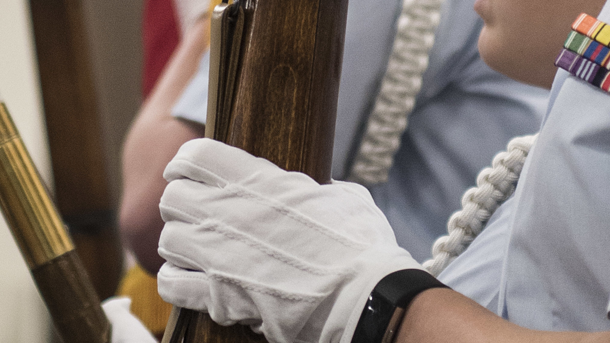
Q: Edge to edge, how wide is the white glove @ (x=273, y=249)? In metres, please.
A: 0.12
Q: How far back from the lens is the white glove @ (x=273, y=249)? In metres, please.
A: 1.62
